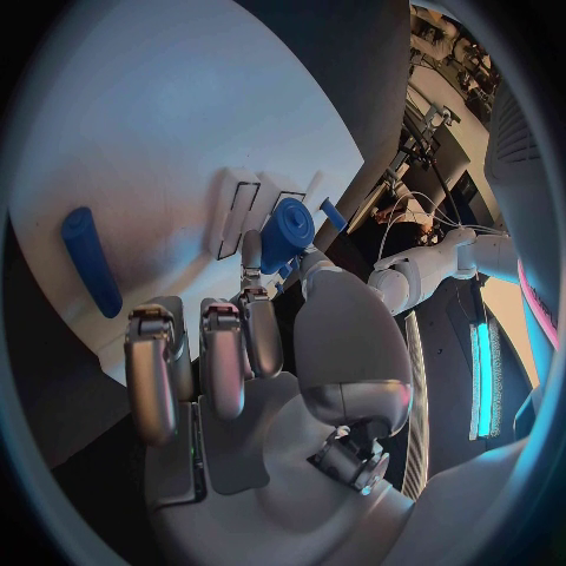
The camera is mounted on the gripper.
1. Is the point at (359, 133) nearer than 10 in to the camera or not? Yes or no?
Yes.
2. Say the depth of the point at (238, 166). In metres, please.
I'd estimate 0.086 m.
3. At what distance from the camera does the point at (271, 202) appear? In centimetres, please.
That's 10.7 cm.
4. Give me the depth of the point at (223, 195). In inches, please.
Looks like 3.5 in.
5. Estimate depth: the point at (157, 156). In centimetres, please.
The depth is 4.8 cm.
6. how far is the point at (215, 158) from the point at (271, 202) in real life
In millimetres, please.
It's about 47 mm.
